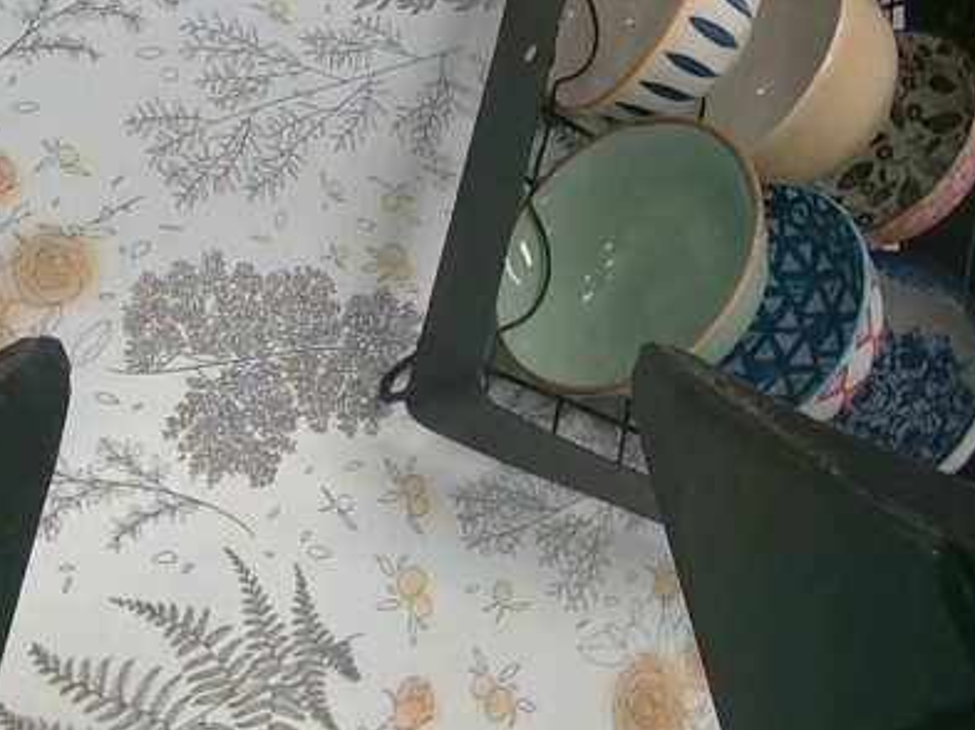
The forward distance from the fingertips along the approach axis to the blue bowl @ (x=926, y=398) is 13.9 cm.
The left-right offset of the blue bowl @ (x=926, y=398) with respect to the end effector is 25.1 cm right.
